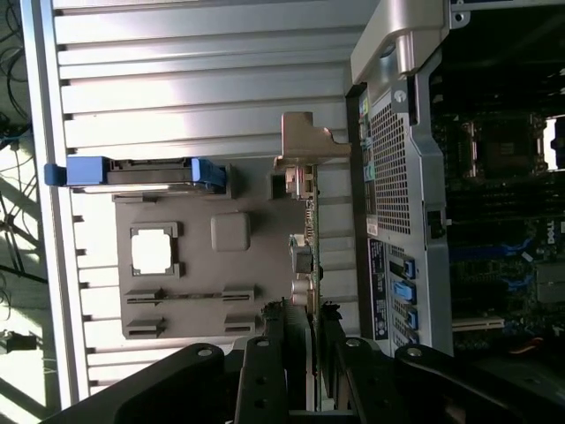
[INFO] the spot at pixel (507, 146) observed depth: 15 in
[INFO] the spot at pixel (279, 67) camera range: 16 in
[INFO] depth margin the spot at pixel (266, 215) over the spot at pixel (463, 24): 6 in
